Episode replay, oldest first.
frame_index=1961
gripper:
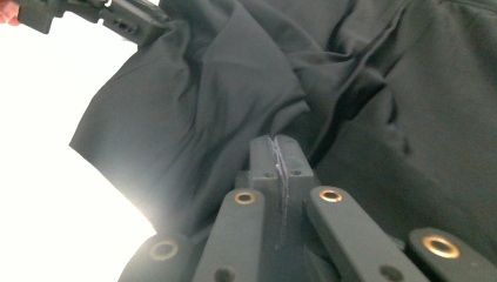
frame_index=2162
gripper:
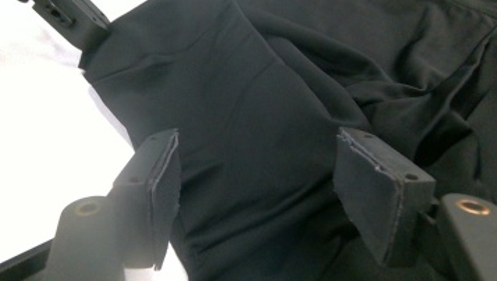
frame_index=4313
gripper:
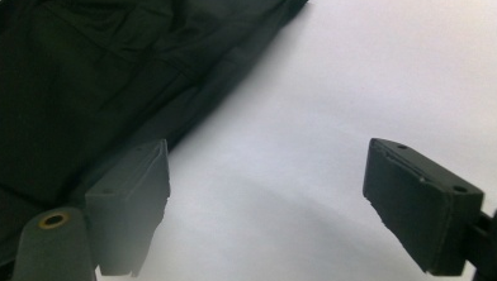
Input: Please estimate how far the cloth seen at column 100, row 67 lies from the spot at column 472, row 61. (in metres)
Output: 0.265
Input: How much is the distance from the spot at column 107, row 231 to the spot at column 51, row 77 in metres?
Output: 0.199
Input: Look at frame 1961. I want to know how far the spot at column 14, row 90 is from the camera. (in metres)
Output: 0.204
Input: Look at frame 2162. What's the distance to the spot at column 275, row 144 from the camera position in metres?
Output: 0.139
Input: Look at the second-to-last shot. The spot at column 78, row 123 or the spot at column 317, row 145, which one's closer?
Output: spot at column 317, row 145
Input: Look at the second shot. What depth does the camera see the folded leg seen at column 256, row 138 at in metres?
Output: 0.146
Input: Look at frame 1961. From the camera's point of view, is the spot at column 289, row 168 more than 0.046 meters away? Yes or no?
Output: yes
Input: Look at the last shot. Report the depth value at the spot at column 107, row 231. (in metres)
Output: 0.065
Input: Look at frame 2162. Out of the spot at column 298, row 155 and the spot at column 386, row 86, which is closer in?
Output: spot at column 298, row 155
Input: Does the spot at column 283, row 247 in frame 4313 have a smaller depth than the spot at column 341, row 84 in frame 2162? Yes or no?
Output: yes
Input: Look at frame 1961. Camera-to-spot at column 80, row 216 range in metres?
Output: 0.142
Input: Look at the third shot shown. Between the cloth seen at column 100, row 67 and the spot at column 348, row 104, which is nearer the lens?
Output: spot at column 348, row 104
